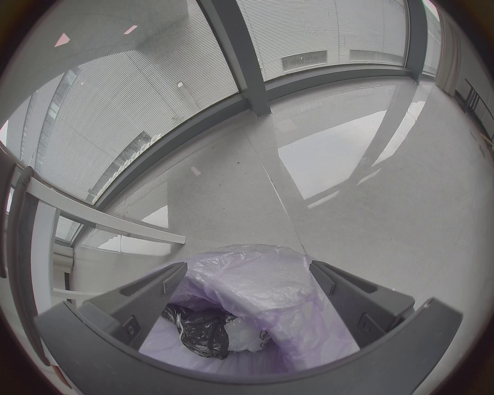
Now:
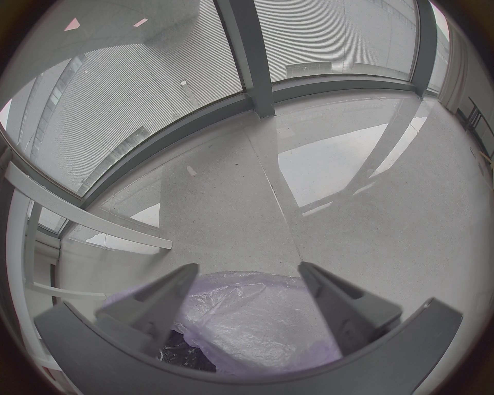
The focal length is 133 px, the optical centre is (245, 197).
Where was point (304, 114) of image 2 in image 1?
[299, 109]
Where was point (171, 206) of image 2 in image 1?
[181, 206]
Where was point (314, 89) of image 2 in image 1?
[308, 83]
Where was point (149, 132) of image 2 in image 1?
[150, 136]
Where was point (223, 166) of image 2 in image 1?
[226, 165]
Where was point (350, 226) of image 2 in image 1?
[346, 212]
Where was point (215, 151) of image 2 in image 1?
[217, 152]
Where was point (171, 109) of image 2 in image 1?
[172, 115]
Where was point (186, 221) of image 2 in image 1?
[196, 218]
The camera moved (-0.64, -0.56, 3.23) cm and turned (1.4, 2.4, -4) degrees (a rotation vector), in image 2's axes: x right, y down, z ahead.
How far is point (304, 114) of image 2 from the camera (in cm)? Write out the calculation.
In image 1: (299, 109)
Lens distortion: too large to triangulate
Depth: about 42.9 cm
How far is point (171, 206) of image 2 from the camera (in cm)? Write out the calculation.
In image 1: (181, 206)
Lens distortion: too large to triangulate
Depth: about 40.1 cm
